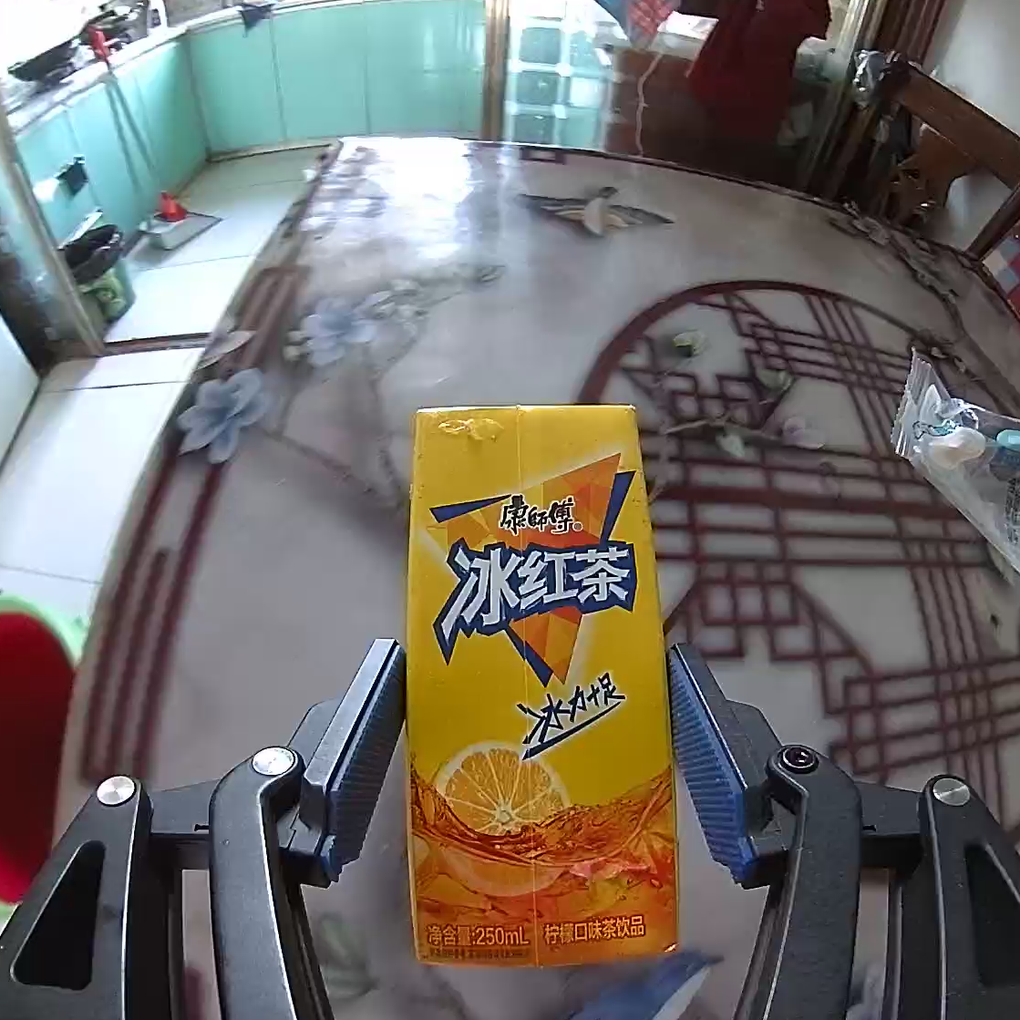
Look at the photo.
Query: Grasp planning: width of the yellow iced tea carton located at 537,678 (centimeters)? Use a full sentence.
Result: The real width of the yellow iced tea carton located at 537,678 is roughly 5.3 centimeters.
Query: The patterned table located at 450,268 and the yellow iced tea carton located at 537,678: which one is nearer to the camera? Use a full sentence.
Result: Of the patterned table located at 450,268 and the yellow iced tea carton located at 537,678, the one in front from the camera's view is the yellow iced tea carton.
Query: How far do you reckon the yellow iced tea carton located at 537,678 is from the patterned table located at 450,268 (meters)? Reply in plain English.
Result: Straight-line distance, the yellow iced tea carton located at 537,678 to the patterned table located at 450,268: 0.329 meters.
